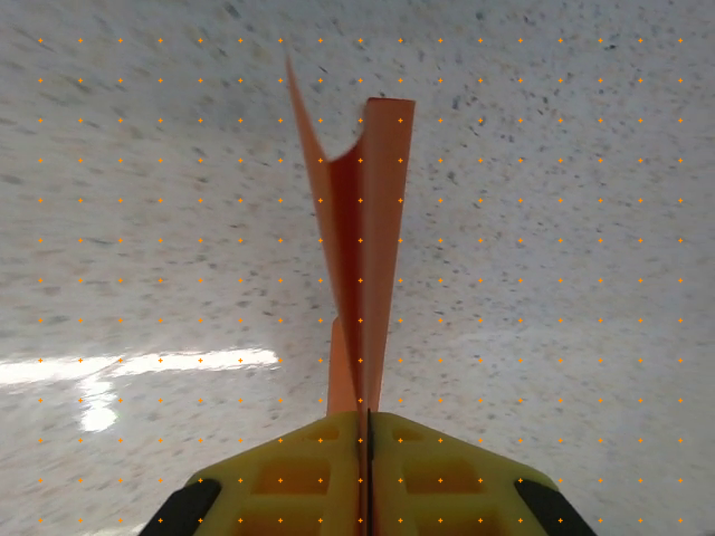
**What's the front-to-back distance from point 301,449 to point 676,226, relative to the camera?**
187 mm

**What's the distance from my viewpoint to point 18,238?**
157 mm

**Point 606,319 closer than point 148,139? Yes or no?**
no

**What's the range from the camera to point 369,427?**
81 mm

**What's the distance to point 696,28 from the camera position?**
223 mm

